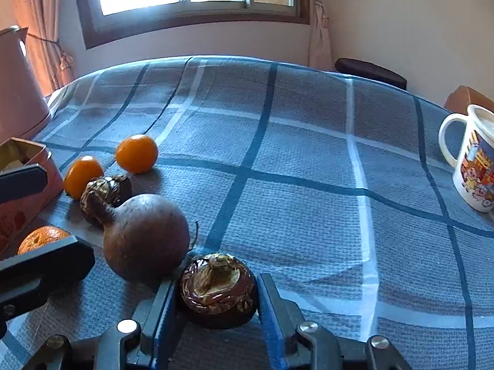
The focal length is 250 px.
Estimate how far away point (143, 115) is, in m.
0.30
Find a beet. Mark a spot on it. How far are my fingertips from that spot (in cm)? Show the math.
Where the fingertips would meet: at (217, 284), depth ≈ 12.9 cm
Beet: at (147, 230), depth ≈ 11.4 cm
Ahead = object depth - fingertip depth = 11.4 - 12.9 = -1.5 cm
Right of the fingertips ≈ -3.3 cm
Down from the fingertips ≈ -3.0 cm
Total distance = √(ahead² + right² + down²) = √((-1.5)² + (-3.3)² + (-3.0)²) = 4.7 cm
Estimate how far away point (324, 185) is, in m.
0.19
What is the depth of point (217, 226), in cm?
17.0
